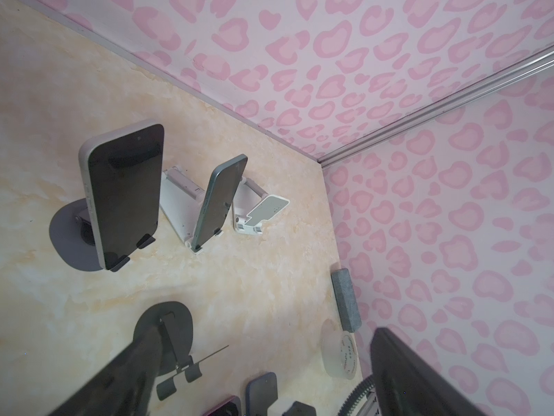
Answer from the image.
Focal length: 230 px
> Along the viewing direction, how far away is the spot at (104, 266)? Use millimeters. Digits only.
224
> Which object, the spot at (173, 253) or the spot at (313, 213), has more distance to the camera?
spot at (313, 213)
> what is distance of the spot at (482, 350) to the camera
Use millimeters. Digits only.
599
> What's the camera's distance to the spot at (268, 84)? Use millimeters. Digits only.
518
